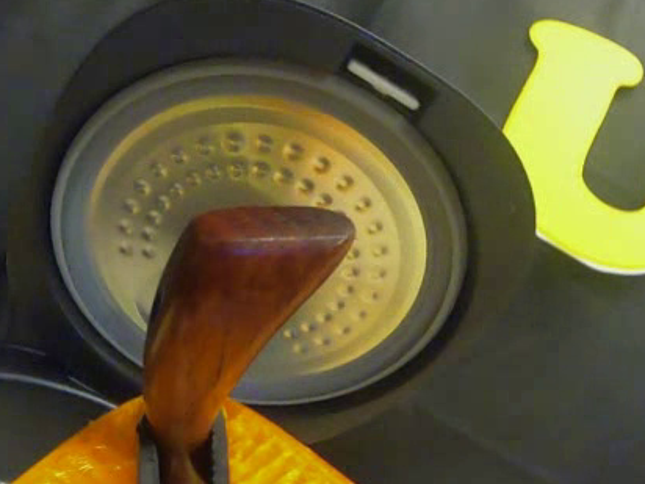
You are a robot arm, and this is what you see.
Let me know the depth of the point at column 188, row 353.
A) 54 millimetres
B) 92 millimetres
B
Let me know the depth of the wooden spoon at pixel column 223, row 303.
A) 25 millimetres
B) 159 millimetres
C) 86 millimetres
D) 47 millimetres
C
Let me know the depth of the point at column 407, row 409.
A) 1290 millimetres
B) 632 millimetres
B
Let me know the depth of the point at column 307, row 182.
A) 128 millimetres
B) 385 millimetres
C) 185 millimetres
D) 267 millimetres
C
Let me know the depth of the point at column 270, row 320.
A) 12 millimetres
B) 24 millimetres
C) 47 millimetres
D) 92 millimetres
D
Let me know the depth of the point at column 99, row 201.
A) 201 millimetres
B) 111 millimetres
A
